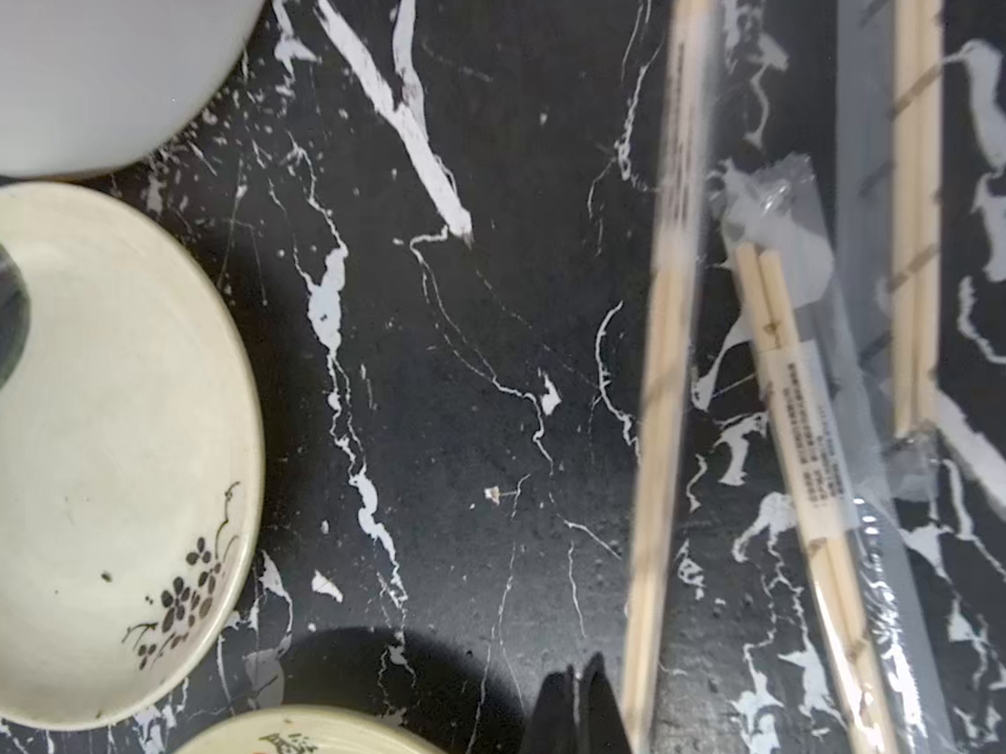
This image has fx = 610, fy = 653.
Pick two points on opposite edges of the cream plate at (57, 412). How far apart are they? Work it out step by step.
Actual size ≈ 14.9 cm
Opposite edges: (57, 184), (57, 728)
Size in the image = 728 − 184 = 544 px
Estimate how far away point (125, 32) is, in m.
0.146
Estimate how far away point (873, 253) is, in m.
0.148
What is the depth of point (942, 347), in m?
0.145
